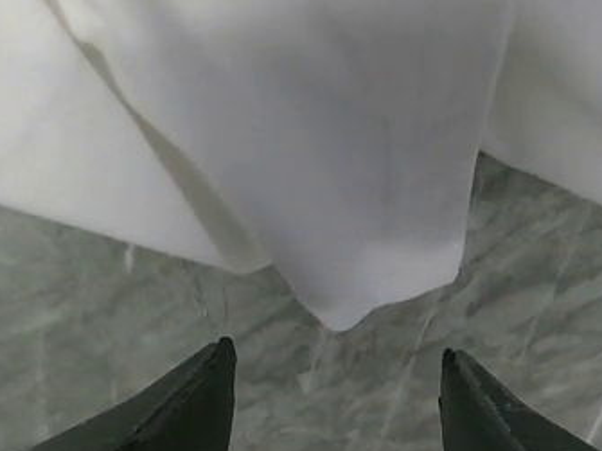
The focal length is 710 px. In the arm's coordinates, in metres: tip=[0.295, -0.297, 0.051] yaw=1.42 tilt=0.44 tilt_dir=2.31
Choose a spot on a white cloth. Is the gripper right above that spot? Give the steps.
White cloth: pixel (212, 53)
Spot straight below the gripper: (307, 289)
Gap right in the picture ≈ -0.017 m
Gap up in the picture ≈ 0.059 m
Picture right, in the arm's axes = (cos(yaw), sin(yaw)) = (cos(1.42), sin(1.42)) = (0.150, 0.989)
Picture up, in the arm's axes = (-sin(yaw), cos(yaw)) = (-0.989, 0.150)
Move = gap right × picture right + gap up × picture up = -0.017 × (0.150, 0.989) + 0.059 × (-0.989, 0.150) = (-0.061, -0.008) m
Target = tip + move = (0.295, -0.297) + (-0.061, -0.008) = (0.234, -0.305) m
Length of the move = √((-0.061)² + (-0.008)²) = 0.062 m
Lined up (within 0.02 m)? 0.062 ≥ 0.02, so no
